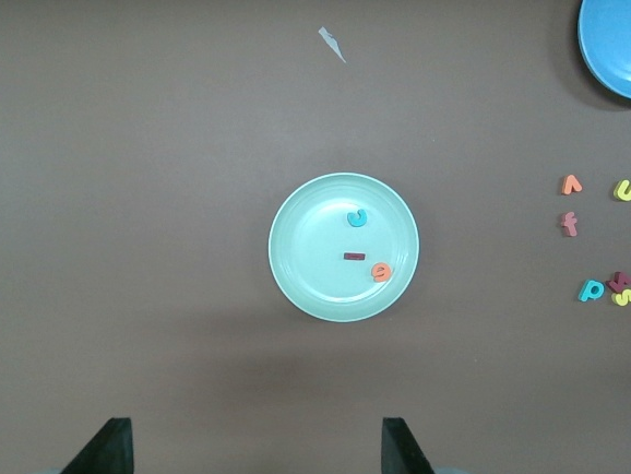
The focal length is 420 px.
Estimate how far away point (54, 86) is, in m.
0.57
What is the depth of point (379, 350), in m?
0.60
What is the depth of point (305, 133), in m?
0.56
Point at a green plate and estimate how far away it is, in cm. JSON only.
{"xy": [317, 226], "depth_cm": 57.1}
